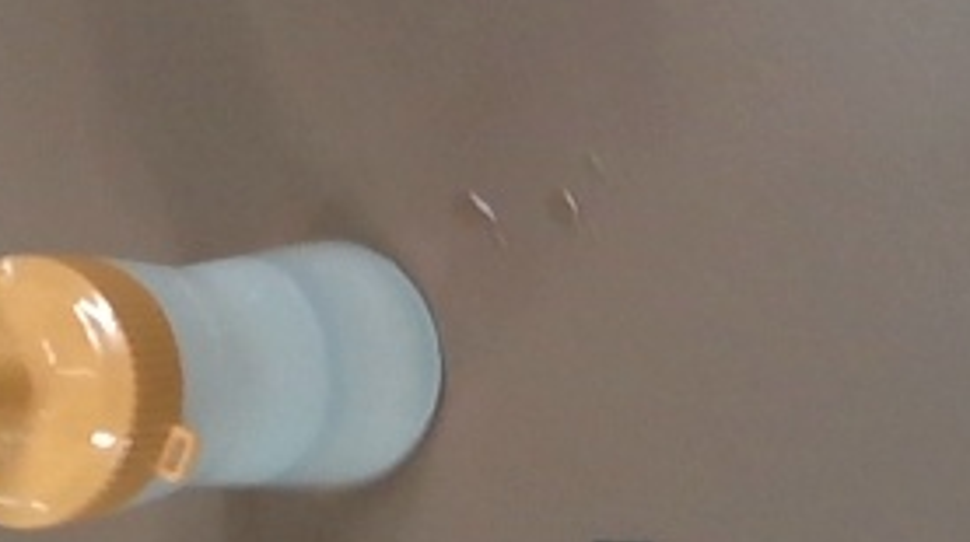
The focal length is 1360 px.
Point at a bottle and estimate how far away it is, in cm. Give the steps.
Position in the image: (78, 386)
Edges: (142, 265), (152, 499)
Size in pixels = sqrt((152 - 142)**2 + (499 - 265)**2) = 234 px
Actual size ~ 4.7 cm
Distance from the camera = focal length * actual size / size in pixels = 1360 * 4.7 / 234 = 27.3 cm
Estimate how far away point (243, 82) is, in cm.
43.6
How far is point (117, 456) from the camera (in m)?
0.255
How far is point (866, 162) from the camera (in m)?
0.352
